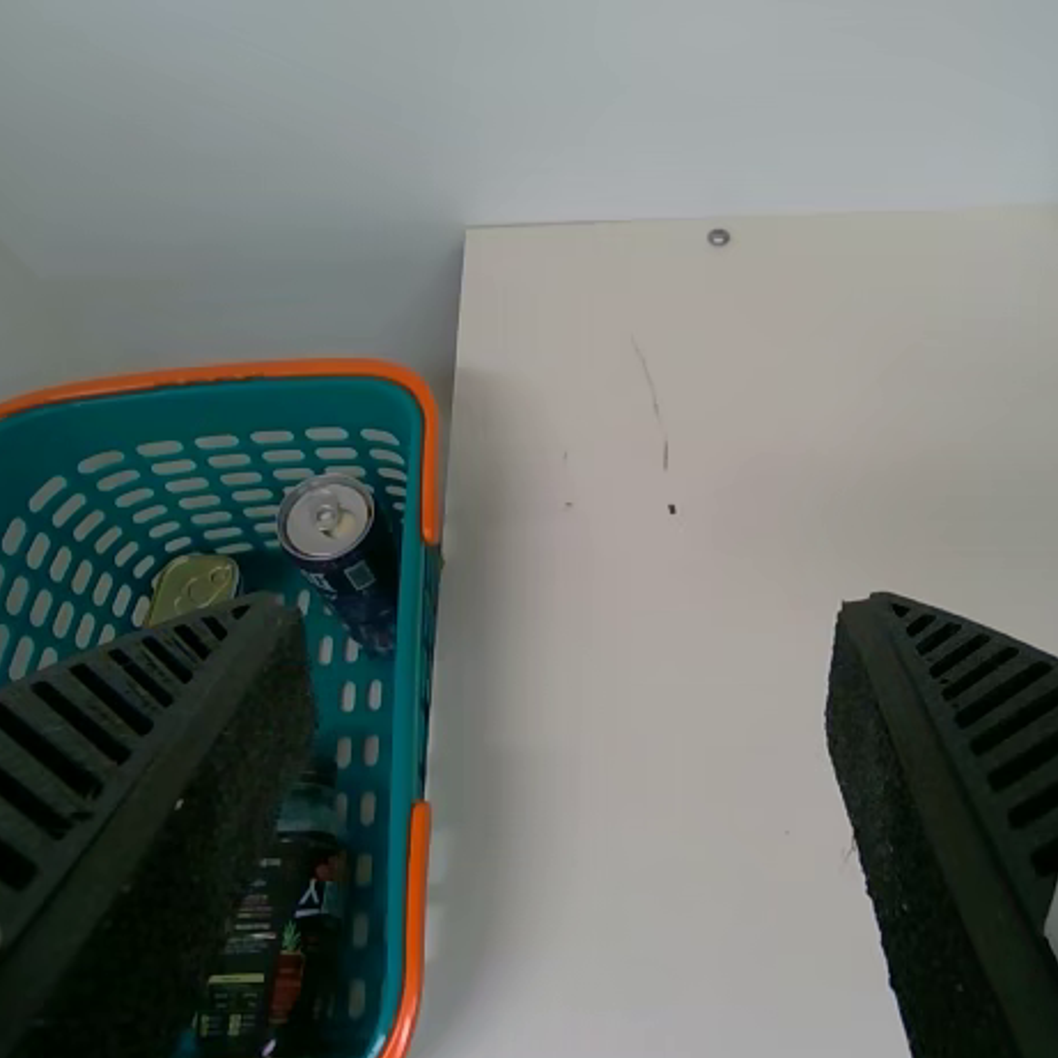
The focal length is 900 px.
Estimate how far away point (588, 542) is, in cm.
49.3
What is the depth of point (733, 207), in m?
0.593
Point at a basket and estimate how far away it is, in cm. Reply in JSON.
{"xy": [42, 515], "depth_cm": 51.4}
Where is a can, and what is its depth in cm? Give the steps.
Pixel: (196, 584)
Endpoints: (155, 595), (237, 567)
Size in the image = sqrt((237 - 155)**2 + (595 - 567)**2) = 87 px
Physical size ~ 5.7 cm
Distance = focal length * physical size / size in the image = 900 * 5.7 / 87 = 59.0 cm
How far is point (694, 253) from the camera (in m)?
0.585
